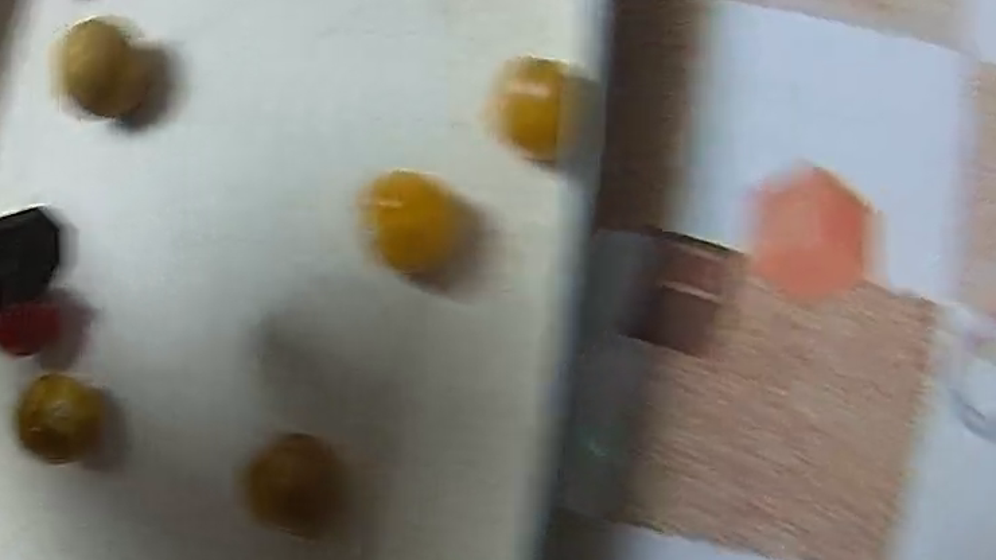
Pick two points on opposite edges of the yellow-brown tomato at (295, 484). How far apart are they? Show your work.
True size: about 2.1 cm
Edges: (281, 529), (312, 436)
Size in pixels = sqrt((312 - 281)^2 + (529 - 436)^2) = 98 px
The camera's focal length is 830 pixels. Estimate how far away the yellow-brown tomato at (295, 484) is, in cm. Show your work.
Distance = focal length * true size / size in pixels = 830 * 2.1 / 98 = 17.8 cm
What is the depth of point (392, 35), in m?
0.198
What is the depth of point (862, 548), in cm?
16.4
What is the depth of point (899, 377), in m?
0.166
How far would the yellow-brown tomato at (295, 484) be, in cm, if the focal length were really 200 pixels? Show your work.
Distance = focal length * true size / size in pixels = 200 * 2.1 / 98 = 4.3 cm
